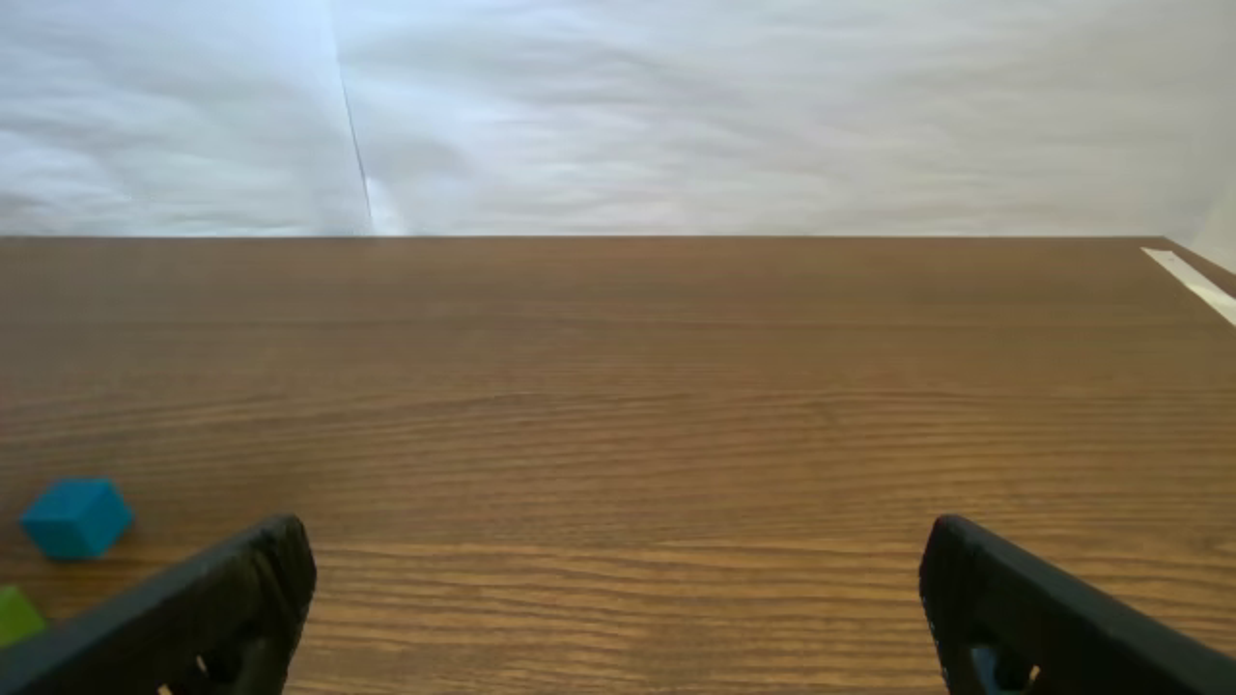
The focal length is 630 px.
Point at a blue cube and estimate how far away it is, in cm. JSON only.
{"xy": [80, 518], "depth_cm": 29.5}
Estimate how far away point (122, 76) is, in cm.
55.0
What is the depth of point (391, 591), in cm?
28.9
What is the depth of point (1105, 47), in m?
0.54
